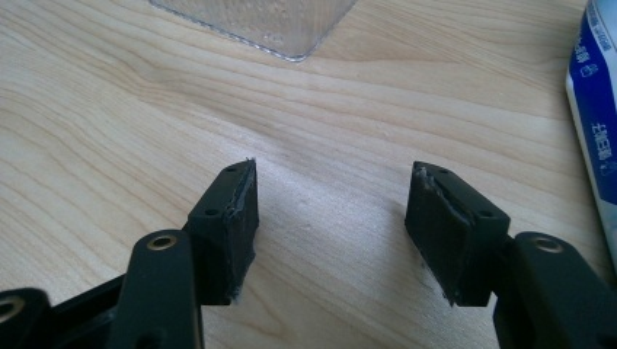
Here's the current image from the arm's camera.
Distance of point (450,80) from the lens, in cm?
13.9 centimetres
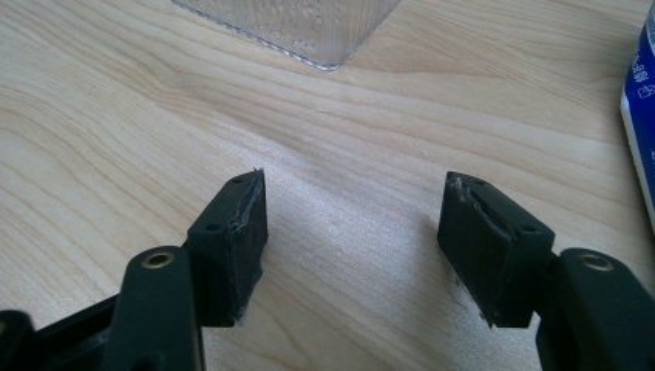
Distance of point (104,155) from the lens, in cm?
12.3 centimetres
